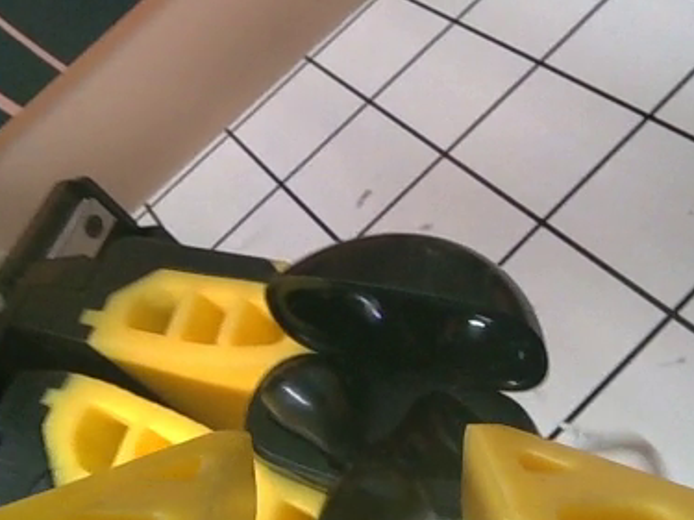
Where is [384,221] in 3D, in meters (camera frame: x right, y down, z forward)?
(0.027, -0.029, 0.528)

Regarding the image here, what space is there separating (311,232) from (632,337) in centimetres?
24.4

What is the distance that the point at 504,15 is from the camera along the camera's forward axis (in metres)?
0.58

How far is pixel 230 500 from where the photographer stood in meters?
0.08

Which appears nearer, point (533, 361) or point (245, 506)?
point (245, 506)

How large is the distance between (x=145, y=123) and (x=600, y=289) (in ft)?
1.51

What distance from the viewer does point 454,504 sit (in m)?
0.11

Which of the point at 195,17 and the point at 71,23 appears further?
the point at 195,17

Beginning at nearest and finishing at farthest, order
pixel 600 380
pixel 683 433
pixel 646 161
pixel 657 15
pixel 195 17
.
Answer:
pixel 683 433 → pixel 600 380 → pixel 646 161 → pixel 657 15 → pixel 195 17

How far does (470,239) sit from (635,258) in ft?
0.34

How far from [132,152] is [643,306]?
0.49 meters

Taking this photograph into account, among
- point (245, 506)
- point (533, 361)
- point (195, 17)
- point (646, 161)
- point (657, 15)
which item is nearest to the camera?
point (245, 506)

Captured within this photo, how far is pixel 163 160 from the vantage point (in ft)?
2.39

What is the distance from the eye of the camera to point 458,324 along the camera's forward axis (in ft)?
0.36

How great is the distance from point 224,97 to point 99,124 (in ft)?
0.42

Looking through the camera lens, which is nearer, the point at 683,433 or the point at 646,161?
the point at 683,433

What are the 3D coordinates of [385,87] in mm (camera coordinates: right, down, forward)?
(32, -143, 598)

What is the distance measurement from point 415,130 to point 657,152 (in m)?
0.18

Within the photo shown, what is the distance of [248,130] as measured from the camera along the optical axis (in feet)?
2.14

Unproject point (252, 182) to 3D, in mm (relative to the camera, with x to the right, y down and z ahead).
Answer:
(-79, -66, 613)

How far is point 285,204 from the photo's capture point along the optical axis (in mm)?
583

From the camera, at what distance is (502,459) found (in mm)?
81

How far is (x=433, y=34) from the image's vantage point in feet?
1.98
